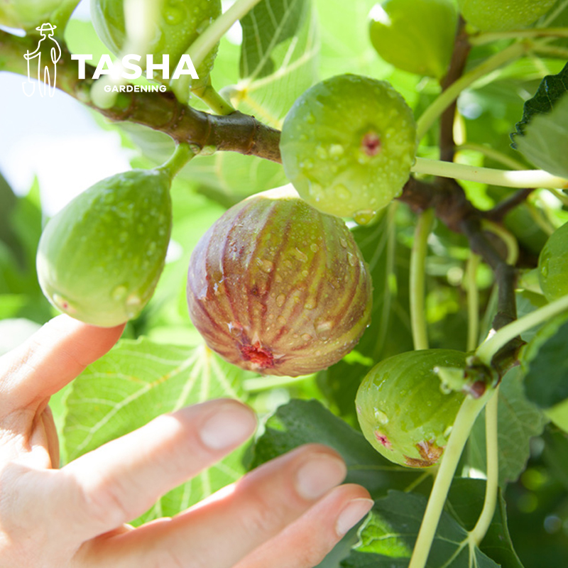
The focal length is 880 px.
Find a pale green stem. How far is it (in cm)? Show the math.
Pixel: (490, 470)
Edge pixels: (478, 545), (498, 386)
Span in the image = √((498 − 478)² + (545 − 386)²) = 160 px
Physical span ≈ 4.6 cm
Distance = focal length × physical span / span in the image = 880 × 4.6 / 160 = 25.3 cm
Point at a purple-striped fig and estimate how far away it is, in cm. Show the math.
Pixel: (280, 287)
Edge pixels: (211, 227), (351, 349)
Span in the image = √((351 − 211)² + (349 − 227)²) = 186 px
Physical span ≈ 5.2 cm
Distance = focal length × physical span / span in the image = 880 × 5.2 / 186 = 24.6 cm
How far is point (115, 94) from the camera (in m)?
0.208
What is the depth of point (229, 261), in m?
0.247
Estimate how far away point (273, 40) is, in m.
0.292
